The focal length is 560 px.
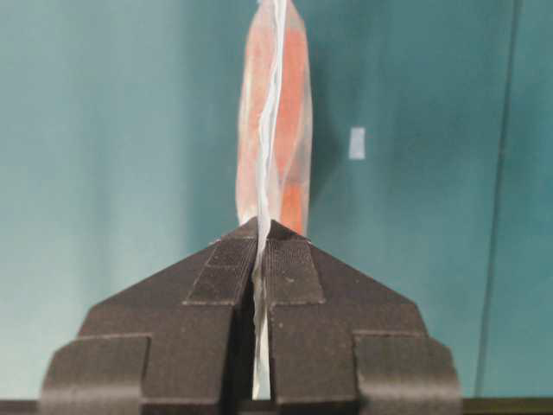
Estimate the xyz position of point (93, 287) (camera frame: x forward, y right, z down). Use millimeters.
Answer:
(348, -110, 43)

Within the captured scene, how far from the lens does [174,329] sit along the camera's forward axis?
0.084m

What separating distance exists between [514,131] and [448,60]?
5.9 cm

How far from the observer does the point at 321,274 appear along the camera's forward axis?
105mm

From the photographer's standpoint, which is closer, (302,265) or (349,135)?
(302,265)

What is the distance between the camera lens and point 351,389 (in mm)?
78

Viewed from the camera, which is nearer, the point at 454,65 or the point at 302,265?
the point at 302,265

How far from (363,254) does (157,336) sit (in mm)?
279

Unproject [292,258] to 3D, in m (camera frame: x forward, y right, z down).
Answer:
(0.116, 0.004, 0.009)

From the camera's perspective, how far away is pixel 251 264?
120 mm

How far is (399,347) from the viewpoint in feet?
0.259

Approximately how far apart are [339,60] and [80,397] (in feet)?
0.888

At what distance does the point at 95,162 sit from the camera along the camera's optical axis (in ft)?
1.071

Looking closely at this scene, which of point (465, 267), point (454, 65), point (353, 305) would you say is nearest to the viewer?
point (353, 305)

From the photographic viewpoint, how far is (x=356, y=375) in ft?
0.256

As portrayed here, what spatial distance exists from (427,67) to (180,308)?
270 millimetres

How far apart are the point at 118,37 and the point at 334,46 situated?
0.388 ft

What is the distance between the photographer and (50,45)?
1.007 ft

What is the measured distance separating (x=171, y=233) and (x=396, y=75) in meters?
0.160

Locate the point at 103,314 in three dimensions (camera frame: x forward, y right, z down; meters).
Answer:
(0.088, -0.026, 0.015)

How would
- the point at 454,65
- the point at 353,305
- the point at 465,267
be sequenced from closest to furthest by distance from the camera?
the point at 353,305, the point at 454,65, the point at 465,267

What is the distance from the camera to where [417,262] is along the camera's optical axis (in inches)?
13.95

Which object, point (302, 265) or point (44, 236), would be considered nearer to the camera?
point (302, 265)
